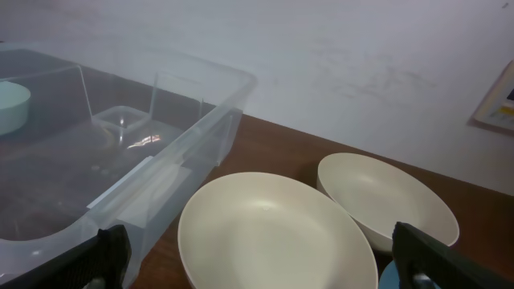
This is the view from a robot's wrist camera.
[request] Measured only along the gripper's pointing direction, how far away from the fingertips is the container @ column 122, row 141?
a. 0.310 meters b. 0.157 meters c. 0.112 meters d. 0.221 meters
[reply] a
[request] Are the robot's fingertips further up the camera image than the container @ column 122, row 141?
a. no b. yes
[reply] a
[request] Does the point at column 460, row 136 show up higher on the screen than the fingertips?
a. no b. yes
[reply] b
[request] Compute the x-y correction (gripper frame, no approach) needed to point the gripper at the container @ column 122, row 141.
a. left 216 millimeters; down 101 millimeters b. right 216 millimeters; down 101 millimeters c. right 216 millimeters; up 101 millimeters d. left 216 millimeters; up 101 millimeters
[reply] a
